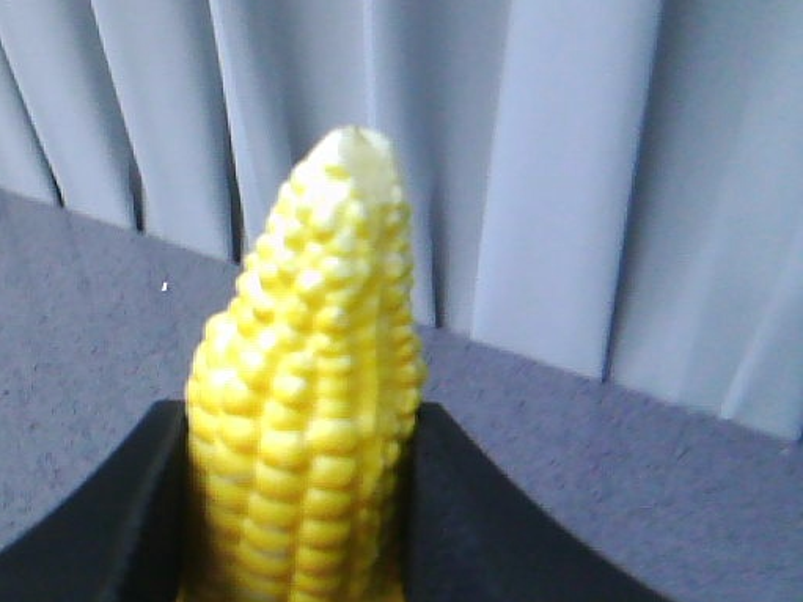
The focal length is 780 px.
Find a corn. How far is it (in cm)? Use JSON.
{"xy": [308, 371], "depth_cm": 9.9}
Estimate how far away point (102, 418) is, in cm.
59.5
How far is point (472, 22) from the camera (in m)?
0.491
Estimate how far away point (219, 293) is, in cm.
70.5
